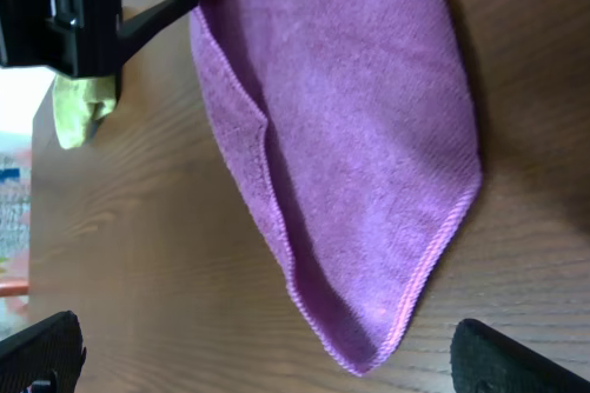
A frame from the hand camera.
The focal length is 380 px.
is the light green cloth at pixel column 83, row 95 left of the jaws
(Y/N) Y
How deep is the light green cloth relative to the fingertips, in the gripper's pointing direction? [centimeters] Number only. 39.3
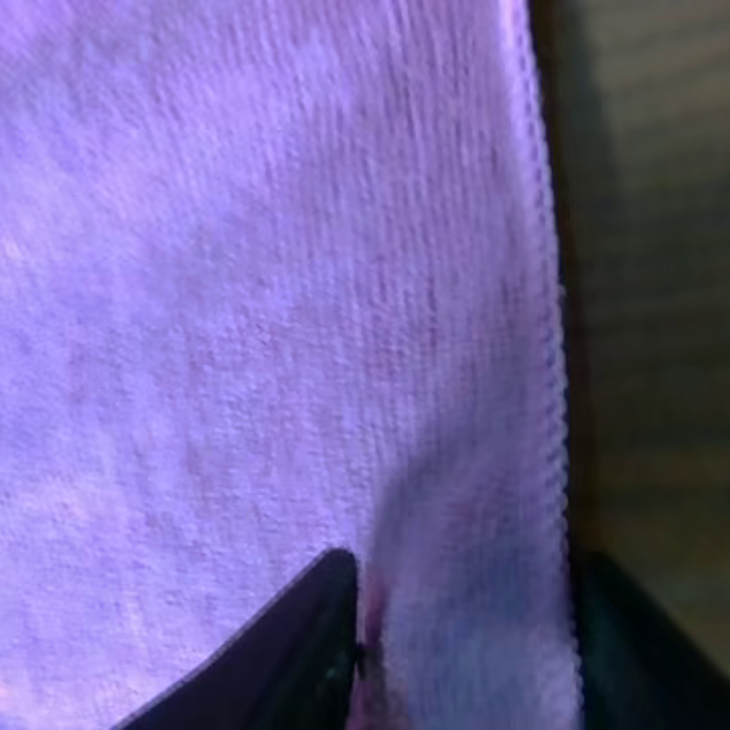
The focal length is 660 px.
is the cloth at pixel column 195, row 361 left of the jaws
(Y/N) Y
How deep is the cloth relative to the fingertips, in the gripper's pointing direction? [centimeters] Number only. 3.7
